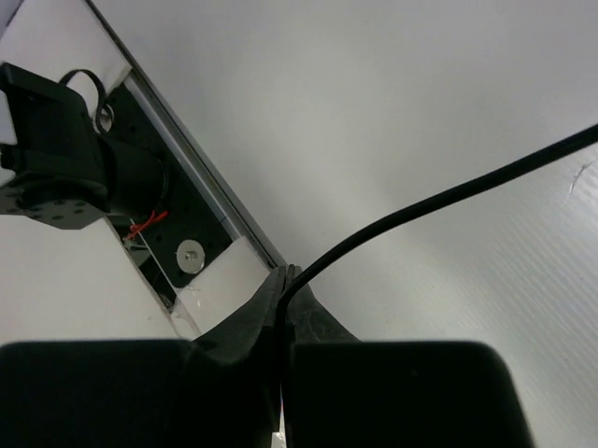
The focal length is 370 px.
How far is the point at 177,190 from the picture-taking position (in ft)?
1.078

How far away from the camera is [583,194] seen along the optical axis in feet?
0.701

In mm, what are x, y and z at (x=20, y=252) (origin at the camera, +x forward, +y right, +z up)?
(433, -333, -31)

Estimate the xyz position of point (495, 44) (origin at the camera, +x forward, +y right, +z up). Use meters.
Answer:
(0.232, 0.124, 0.116)

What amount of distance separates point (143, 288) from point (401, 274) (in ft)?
0.798

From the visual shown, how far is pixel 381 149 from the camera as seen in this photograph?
0.262 meters

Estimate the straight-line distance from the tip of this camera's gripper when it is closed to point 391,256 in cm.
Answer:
12.9

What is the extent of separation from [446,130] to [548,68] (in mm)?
66

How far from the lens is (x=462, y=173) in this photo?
24.0 centimetres

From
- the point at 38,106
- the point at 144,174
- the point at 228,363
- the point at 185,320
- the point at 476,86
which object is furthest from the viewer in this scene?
the point at 185,320

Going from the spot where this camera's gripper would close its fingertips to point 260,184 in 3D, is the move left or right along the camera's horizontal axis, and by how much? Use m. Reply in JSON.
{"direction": "left", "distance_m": 0.028}

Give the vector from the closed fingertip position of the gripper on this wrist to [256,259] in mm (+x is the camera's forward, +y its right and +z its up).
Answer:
(148, -30, -8)

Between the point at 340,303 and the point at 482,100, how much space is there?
168 millimetres

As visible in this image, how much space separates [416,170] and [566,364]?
148mm

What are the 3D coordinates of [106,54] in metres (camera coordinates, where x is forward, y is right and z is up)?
(0.367, -0.195, 0.173)

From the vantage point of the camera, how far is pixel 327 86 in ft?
0.913

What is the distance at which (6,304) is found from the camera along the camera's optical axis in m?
0.447

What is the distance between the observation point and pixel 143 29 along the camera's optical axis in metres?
0.353

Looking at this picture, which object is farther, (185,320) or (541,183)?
(185,320)

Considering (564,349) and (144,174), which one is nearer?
(564,349)

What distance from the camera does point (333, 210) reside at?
0.276 meters

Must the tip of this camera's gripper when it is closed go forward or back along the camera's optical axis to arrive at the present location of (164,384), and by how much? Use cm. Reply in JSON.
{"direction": "back", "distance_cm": 11.8}

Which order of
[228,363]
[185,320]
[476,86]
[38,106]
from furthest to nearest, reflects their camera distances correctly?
[185,320] → [476,86] → [38,106] → [228,363]

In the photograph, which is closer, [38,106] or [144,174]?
[38,106]

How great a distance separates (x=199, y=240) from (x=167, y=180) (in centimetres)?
6.1

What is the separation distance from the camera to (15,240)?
0.437m

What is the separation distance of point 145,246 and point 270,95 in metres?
0.187
